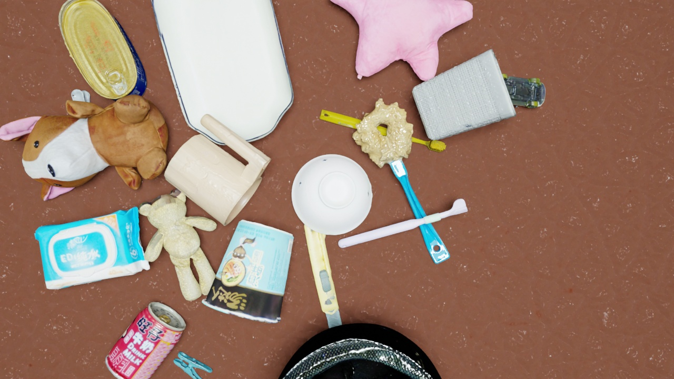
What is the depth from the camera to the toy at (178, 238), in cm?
67.3
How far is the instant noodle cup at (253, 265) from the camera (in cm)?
65.8
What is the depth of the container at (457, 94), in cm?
66.3
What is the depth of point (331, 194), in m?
0.64
